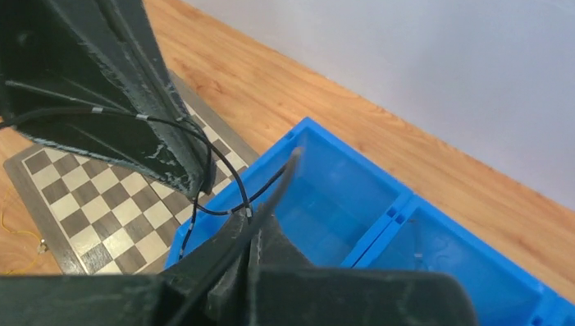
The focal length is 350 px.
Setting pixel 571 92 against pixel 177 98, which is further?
pixel 571 92

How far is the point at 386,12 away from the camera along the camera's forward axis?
475mm

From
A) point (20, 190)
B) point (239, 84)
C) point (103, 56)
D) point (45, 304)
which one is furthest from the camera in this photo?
point (239, 84)

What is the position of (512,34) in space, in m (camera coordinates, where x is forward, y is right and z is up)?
(0.403, 0.246, 0.141)

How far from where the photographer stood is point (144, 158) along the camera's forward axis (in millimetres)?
133

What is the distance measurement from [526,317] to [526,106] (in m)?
0.253

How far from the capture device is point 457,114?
51.4 centimetres

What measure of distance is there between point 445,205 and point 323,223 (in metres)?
0.175

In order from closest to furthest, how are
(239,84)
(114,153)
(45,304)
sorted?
(45,304) → (114,153) → (239,84)

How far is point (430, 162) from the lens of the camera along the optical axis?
1.768 feet

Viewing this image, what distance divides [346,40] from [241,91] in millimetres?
187

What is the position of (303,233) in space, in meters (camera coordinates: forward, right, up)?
(0.464, 0.020, -0.093)

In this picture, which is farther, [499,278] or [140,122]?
[499,278]

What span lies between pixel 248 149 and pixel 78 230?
9.77 inches

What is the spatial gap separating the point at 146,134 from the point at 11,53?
0.178ft

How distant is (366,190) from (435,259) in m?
0.108

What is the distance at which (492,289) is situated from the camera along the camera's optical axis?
1.219 feet

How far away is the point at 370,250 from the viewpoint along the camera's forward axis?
34.5 centimetres

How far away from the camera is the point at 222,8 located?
2.196 feet

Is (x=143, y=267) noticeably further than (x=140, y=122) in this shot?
Yes

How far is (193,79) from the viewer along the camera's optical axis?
0.609 meters

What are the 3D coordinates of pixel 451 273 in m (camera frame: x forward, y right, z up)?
(0.403, 0.183, -0.123)

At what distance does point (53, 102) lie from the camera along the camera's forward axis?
0.129 m
